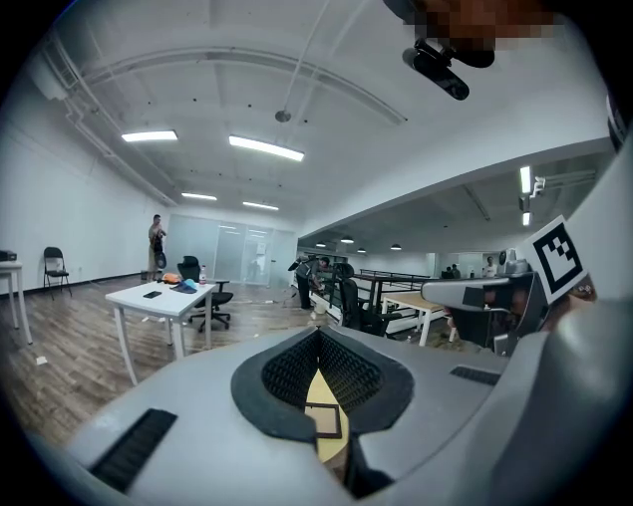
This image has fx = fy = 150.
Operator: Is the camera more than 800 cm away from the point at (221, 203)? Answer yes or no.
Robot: no
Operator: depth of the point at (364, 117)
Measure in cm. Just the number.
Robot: 200.1
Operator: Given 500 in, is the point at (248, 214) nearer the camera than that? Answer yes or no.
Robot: yes
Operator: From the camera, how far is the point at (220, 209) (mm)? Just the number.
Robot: 5167
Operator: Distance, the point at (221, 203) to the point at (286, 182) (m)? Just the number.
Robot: 2.731
